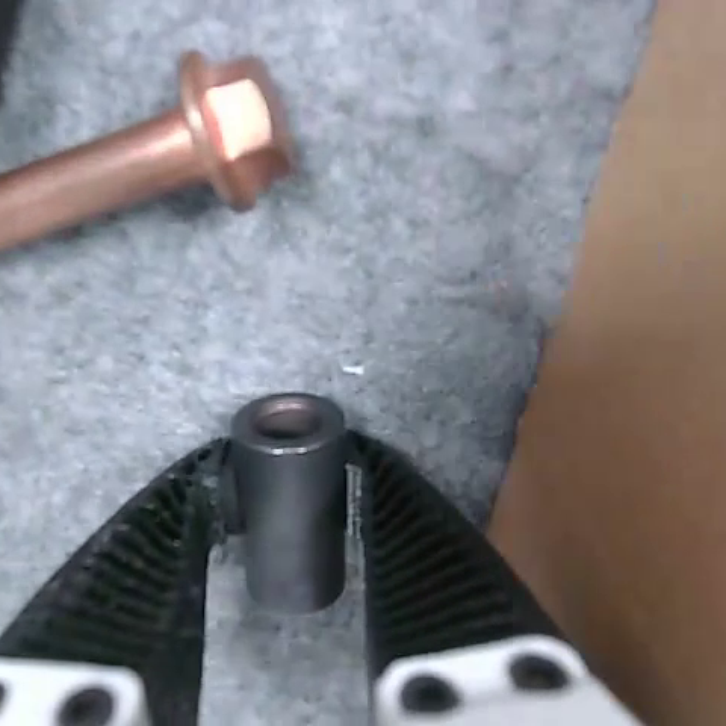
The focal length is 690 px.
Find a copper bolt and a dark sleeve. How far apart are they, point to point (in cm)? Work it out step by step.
Copper bolt: pixel (64, 182), depth ~ 9.2 cm
Dark sleeve: pixel (291, 522), depth ~ 10.7 cm
Offset across the image ~ 5.7 cm
Depth offset = 10.7 - 9.2 = 1.5 cm
Distance = sqrt(offset across the image**2 + depth offset**2) = sqrt(5.7**2 + 1.5**2) = 5.9 cm
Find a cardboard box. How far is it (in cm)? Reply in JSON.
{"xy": [698, 380], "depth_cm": 7.1}
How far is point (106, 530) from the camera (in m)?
0.10
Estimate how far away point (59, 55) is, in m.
0.09
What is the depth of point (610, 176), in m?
0.10
